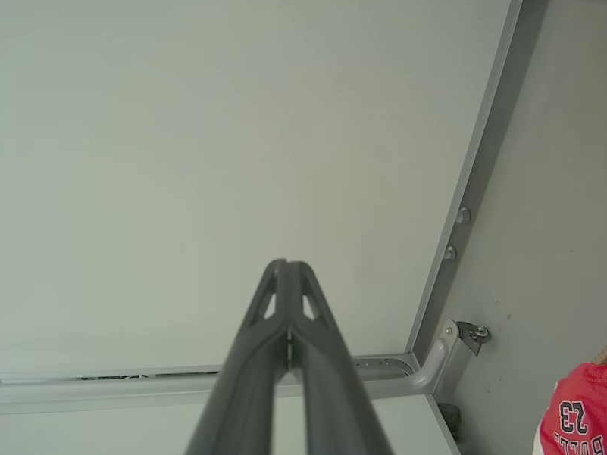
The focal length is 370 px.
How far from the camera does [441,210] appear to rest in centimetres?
76.6

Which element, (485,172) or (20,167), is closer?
(20,167)

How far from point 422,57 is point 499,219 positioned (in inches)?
13.42

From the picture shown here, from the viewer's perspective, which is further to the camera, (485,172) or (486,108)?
(485,172)

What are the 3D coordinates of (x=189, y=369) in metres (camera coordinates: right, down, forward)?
(-0.276, 0.346, 0.873)

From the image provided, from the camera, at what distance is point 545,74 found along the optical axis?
0.621m

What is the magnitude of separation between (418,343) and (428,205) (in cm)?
42.2

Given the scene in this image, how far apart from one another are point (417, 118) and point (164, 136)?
0.431 meters

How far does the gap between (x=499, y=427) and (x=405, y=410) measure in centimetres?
17.8

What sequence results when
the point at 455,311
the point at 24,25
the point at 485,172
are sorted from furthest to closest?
the point at 455,311 > the point at 485,172 > the point at 24,25

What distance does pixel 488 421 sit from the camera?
766 mm

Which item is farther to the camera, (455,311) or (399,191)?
(455,311)

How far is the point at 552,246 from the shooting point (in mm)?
614

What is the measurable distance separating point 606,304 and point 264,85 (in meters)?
0.585

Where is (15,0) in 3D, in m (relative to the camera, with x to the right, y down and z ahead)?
(-0.395, -0.314, 0.476)

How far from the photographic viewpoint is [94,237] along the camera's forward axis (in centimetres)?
66.3

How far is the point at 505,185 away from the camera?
721 millimetres

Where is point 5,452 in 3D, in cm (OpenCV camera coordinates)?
(-54.9, 41.7, 61.4)

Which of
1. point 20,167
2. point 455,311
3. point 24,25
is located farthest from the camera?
point 455,311

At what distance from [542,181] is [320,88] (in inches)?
15.53

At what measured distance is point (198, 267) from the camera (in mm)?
742

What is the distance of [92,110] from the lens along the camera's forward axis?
56.6 centimetres

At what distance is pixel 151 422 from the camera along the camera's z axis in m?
0.710
